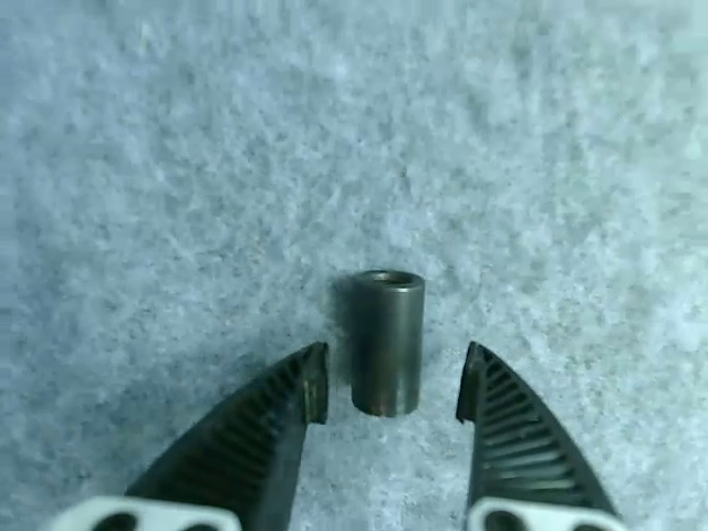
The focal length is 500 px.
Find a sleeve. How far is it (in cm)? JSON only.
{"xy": [387, 344], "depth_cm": 12.1}
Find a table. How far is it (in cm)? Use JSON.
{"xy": [166, 132], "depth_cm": 12.0}
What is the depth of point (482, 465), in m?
0.085
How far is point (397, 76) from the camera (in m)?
0.121
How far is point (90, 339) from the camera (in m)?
0.128
